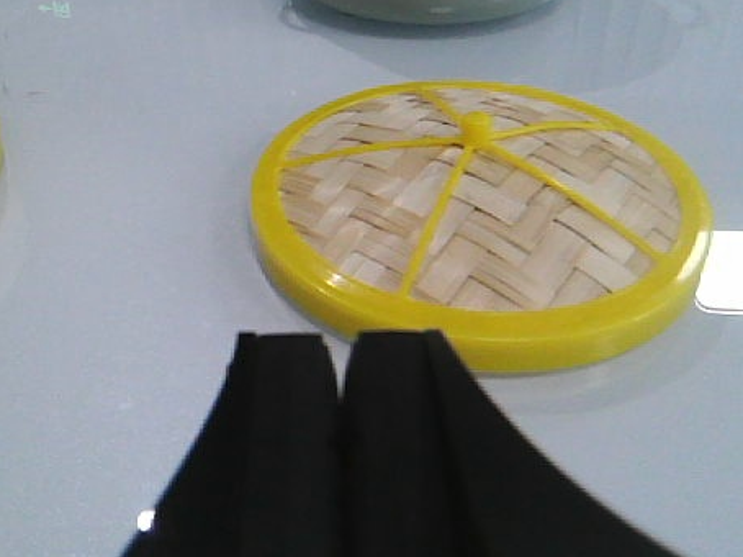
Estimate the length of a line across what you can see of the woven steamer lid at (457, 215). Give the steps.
Actual span ≈ 20.9 cm
Edges: (261, 163), (698, 280)
Span in the image = √((698 − 261)² + (280 − 163)²) = 452 px
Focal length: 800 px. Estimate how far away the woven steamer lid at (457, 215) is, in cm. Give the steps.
Depth = focal length × actual span ÷ span in the image = 800 × 20.9 ÷ 452 = 37.0 cm
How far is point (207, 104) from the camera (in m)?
0.512
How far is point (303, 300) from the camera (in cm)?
34.7
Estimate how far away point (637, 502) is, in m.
0.272
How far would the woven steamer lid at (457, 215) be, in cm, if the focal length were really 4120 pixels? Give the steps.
Depth = focal length × actual span ÷ span in the image = 4120 × 20.9 ÷ 452 = 190.5 cm
